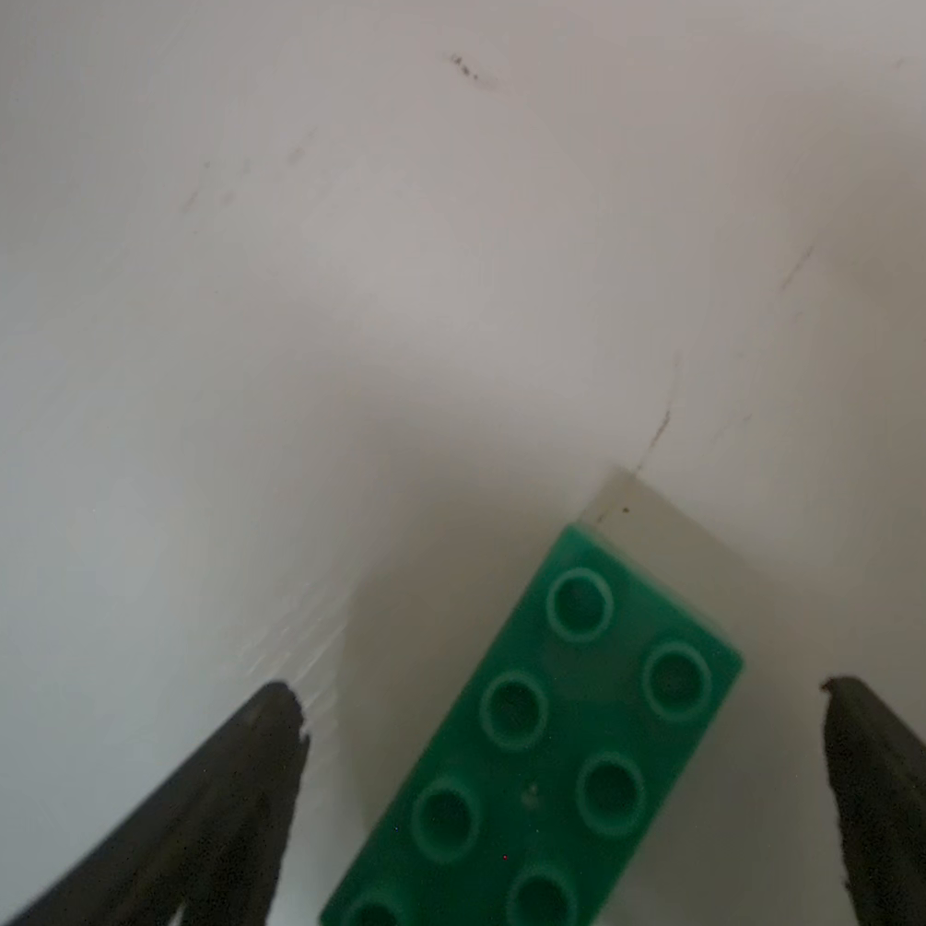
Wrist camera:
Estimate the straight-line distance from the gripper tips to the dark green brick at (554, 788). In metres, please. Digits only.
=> 0.008
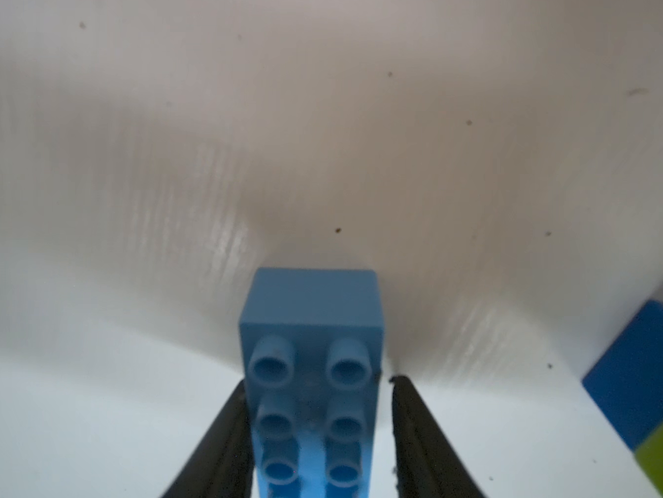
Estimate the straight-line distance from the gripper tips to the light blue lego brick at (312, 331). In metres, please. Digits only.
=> 0.036
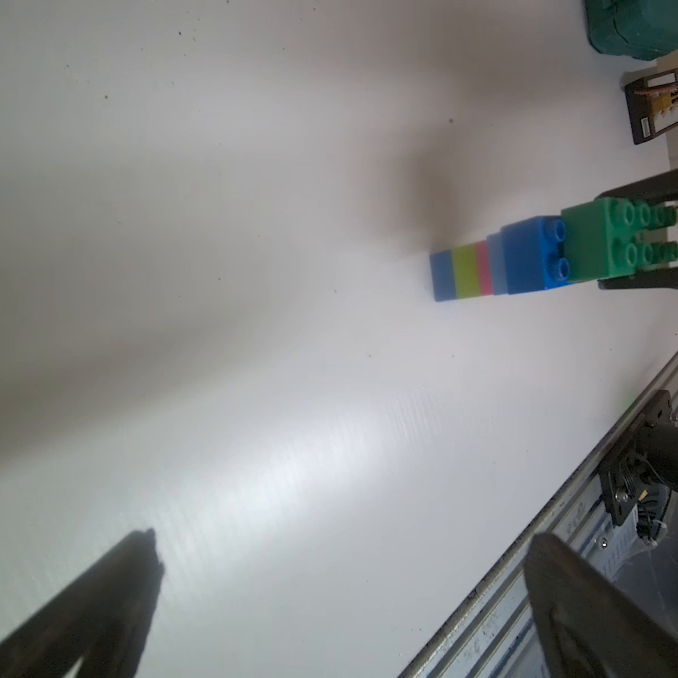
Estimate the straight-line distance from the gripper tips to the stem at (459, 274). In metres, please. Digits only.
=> 0.189
